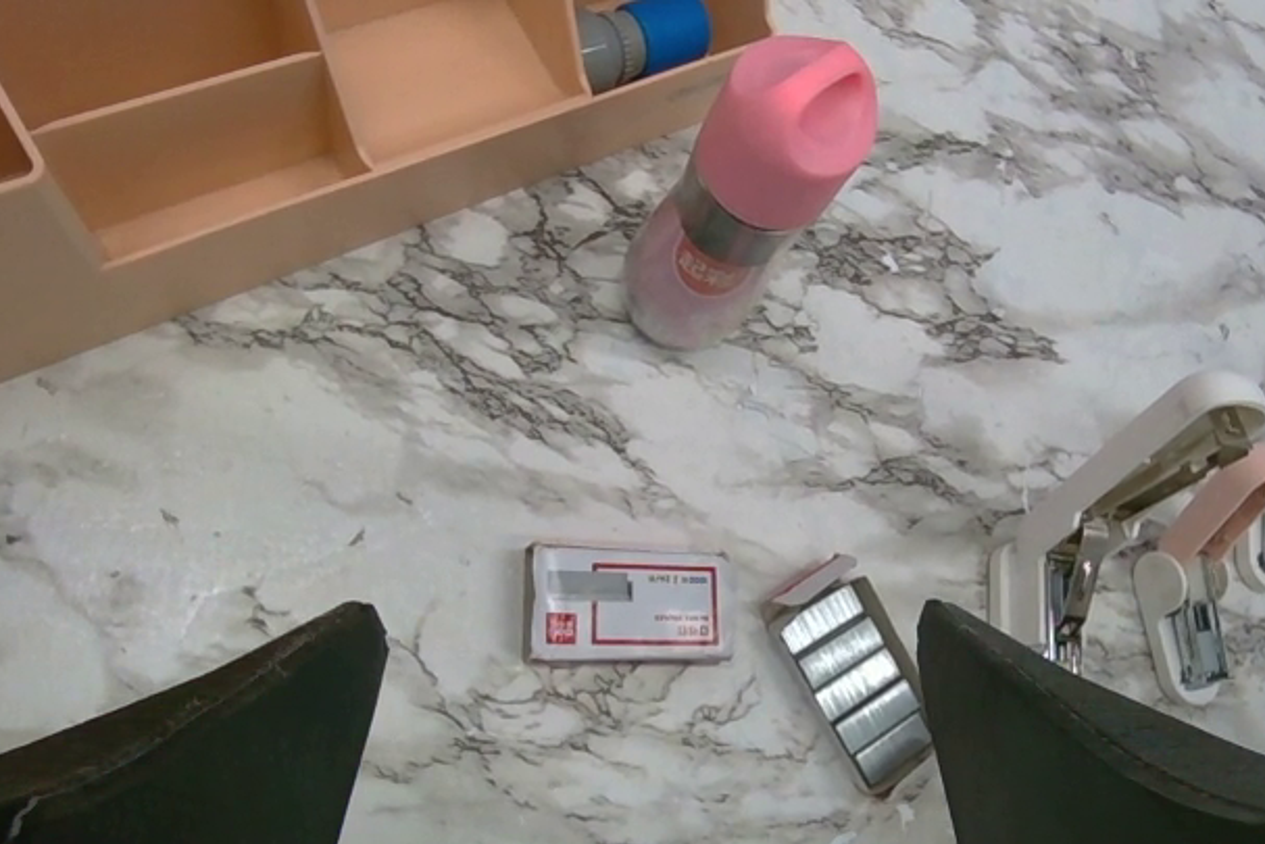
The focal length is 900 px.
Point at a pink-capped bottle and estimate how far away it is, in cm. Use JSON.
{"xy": [784, 140], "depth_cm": 22.3}
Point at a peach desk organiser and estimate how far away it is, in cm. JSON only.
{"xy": [84, 161], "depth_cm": 24.8}
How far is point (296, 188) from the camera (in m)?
0.296
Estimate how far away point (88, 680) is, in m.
0.261
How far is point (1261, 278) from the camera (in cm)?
45.5
